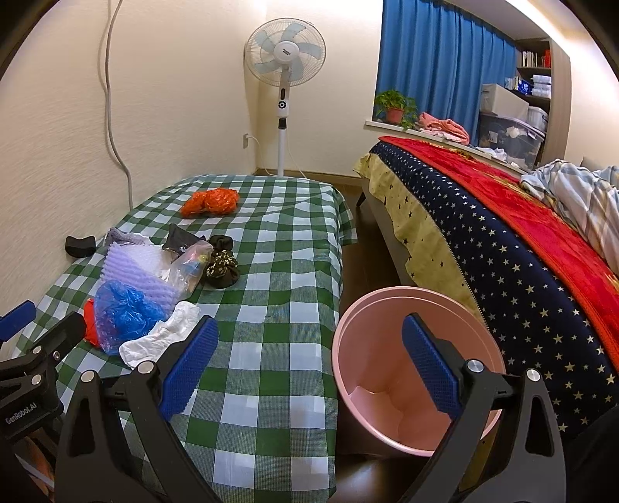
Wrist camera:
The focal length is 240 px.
The spot at (358, 214) and the pink bin at (371, 372) are 100 cm apart.
The distance between the lens and the spot at (237, 268) is 32 cm.
A straight line from the spot at (465, 125) to the spot at (397, 332) would be 247 cm long.
The pink bin at (371, 372) appears at a camera distance of 42 cm.
The real-world distance between the spot at (434, 99) and the spot at (364, 78) is approximately 100 cm.
The range from the camera to the spot at (234, 203) is 47 cm.
